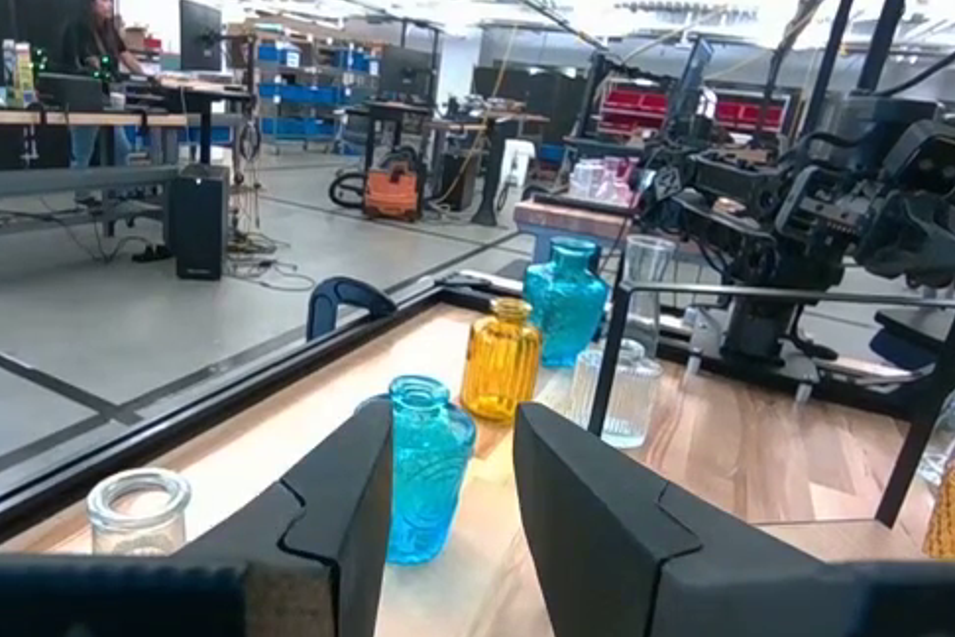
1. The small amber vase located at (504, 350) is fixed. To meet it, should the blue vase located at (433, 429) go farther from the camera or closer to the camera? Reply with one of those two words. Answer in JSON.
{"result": "farther"}
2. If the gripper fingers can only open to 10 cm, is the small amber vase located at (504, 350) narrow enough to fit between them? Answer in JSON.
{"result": true}
